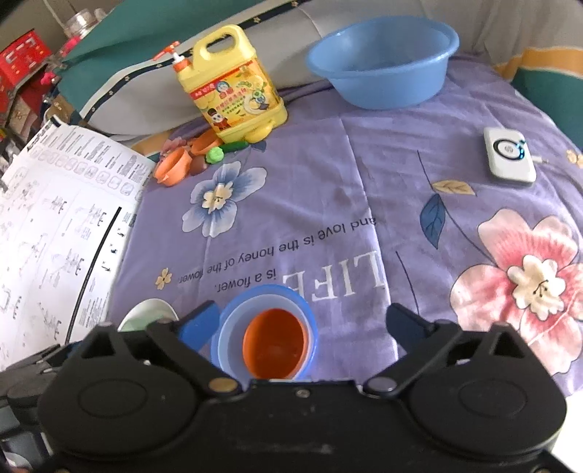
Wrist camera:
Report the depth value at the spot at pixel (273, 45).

Its depth is about 481 millimetres.

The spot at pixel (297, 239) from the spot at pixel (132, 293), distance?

Approximately 325 millimetres.

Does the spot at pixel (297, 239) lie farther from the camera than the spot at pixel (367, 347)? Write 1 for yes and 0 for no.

1

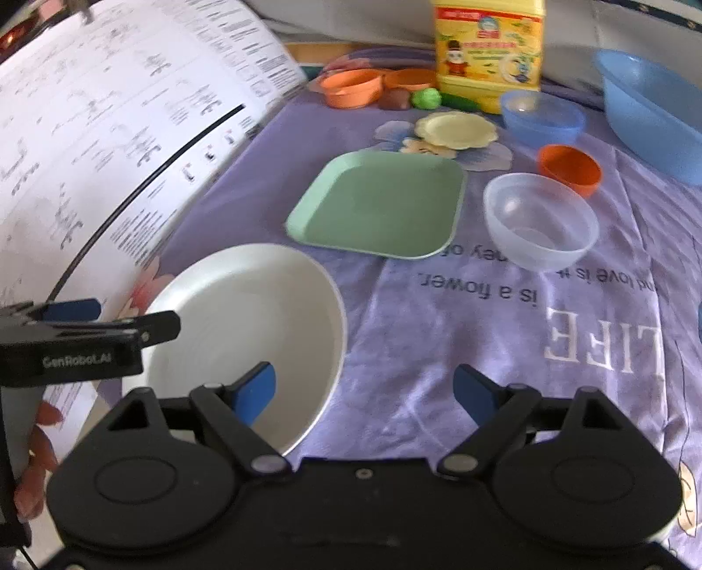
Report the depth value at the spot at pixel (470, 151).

Its depth is about 325 millimetres.

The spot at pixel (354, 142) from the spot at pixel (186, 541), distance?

Approximately 400 millimetres.

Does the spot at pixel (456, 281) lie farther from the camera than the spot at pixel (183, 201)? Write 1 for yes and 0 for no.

0

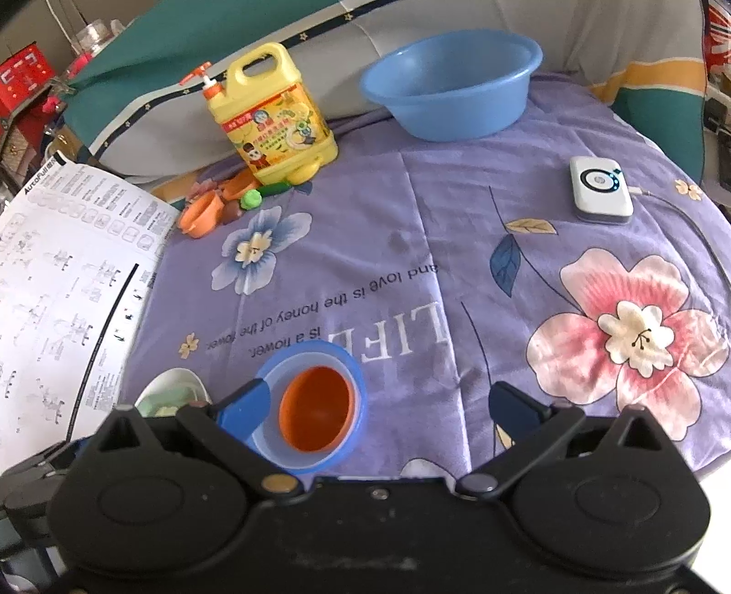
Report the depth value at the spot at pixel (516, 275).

Its depth is about 275 millimetres.

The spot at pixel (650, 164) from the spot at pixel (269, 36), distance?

Approximately 645 millimetres.

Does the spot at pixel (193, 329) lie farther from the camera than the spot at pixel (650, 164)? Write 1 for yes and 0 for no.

1

